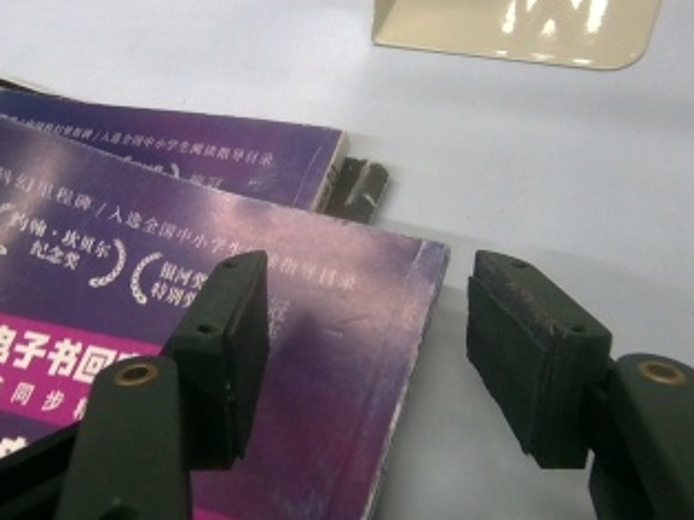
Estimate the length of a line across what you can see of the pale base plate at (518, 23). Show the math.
Physical size ≈ 8.8 cm
Edges: (372, 29), (653, 29)
Size in pixels = 653 − 372 = 281 px
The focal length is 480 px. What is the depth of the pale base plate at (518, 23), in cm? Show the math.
Distance = focal length × physical size / size in pixels = 480 × 8.8 / 281 = 15.0 cm
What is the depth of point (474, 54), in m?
0.16
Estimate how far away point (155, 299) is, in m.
0.11
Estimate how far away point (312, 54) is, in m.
0.18
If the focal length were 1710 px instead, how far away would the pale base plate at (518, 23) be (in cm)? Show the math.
Distance = focal length × physical size / size in pixels = 1710 × 8.8 / 281 = 53.6 cm
